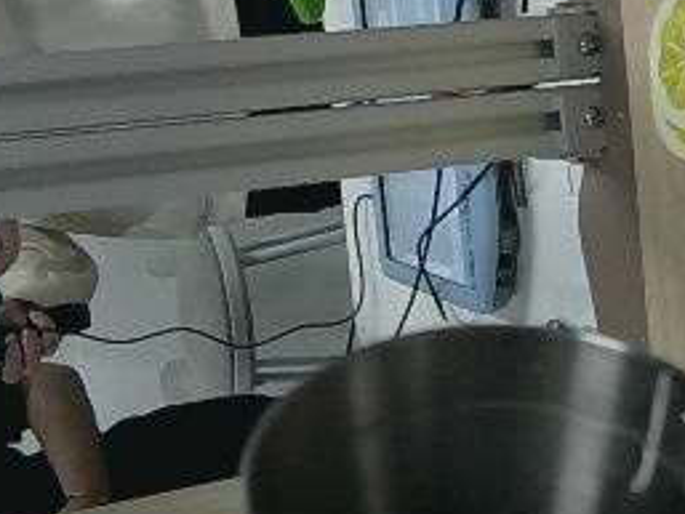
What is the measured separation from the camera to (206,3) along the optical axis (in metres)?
1.475

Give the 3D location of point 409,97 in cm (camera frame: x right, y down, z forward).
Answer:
(2.9, -6.9, 53.1)

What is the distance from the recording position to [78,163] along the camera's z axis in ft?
1.581

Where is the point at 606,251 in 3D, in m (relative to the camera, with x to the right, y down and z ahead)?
(0.122, -0.002, 0.570)

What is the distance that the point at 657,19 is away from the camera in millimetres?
469

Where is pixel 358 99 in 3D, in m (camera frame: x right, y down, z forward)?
(0.007, -0.066, 0.517)

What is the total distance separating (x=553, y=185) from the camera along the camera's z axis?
2.745 ft

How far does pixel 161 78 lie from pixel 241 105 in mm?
34

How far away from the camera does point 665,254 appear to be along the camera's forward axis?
50.2 cm

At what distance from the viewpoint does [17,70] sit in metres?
0.472

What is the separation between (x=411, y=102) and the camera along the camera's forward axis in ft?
1.719

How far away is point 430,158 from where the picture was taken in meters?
0.534

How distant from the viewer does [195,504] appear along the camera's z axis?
1.194 m
